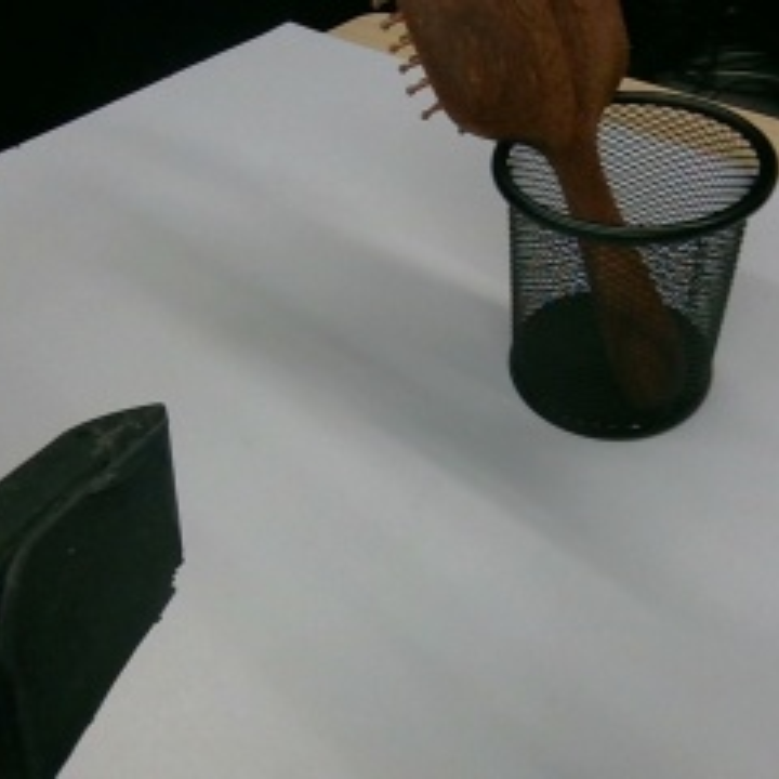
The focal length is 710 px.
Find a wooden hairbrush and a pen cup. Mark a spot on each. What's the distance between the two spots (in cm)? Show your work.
Wooden hairbrush: pixel (517, 56), depth: about 22.0 cm
Pen cup: pixel (689, 160), depth: about 24.7 cm
Difference across the image: about 6.8 cm
Depth difference = 24.7 - 22.0 = 2.7 cm
Distance = sqrt(difference across the image^2 + depth difference^2) = sqrt(6.8^2 + 2.7^2) = 7.3 cm
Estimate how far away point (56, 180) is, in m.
0.445
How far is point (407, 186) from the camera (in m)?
0.404
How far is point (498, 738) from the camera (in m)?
0.203
